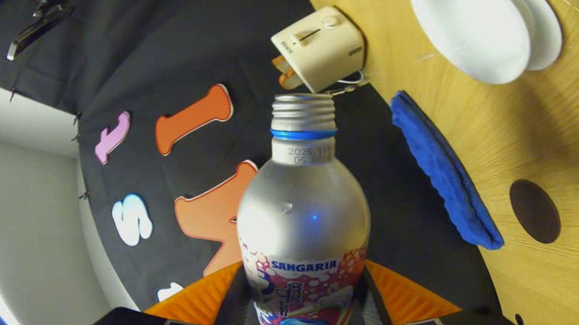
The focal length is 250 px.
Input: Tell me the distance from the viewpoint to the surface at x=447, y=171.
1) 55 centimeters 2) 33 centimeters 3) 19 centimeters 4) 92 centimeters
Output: 2
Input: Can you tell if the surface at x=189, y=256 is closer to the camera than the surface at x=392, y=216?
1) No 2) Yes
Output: 1
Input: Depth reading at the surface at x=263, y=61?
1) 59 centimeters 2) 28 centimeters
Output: 1
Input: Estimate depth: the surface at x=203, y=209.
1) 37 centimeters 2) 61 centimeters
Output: 2
